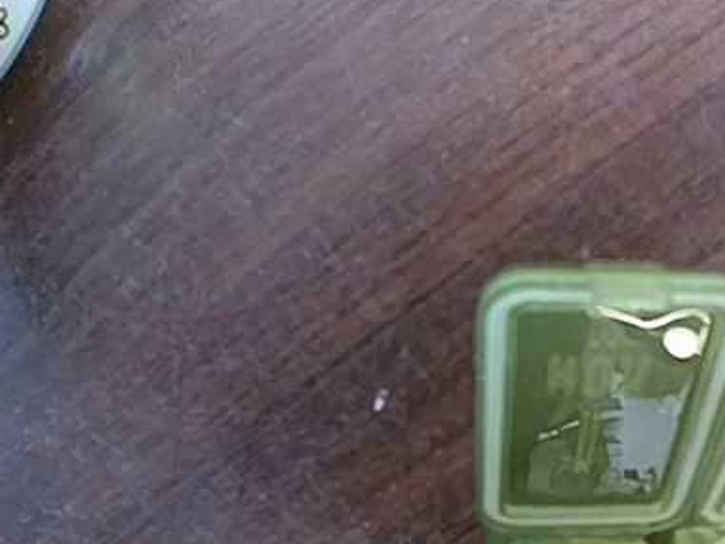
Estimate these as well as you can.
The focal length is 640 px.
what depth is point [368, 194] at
Point [368, 194] sits about 11.0 cm away.

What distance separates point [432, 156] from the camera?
Its depth is about 10.8 cm.

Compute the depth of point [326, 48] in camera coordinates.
The camera is 11.4 cm from point [326, 48].

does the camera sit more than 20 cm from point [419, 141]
no

